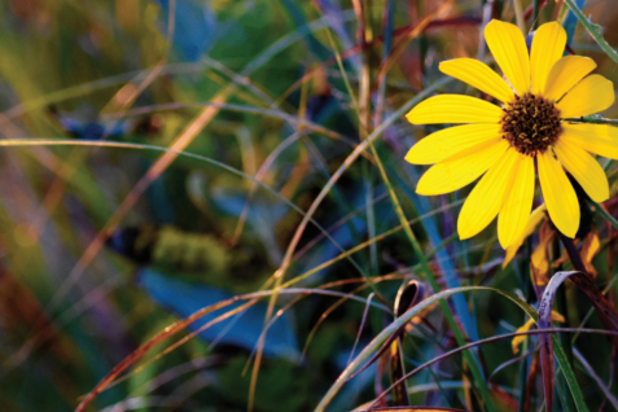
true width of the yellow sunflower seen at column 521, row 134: 7 cm
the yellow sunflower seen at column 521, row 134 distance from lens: 27 cm
